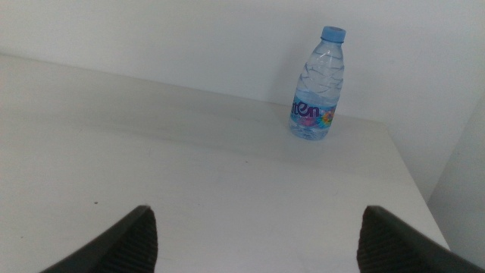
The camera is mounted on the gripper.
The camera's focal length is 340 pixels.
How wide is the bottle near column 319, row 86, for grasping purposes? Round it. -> 6 centimetres
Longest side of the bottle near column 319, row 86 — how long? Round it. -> 17 centimetres
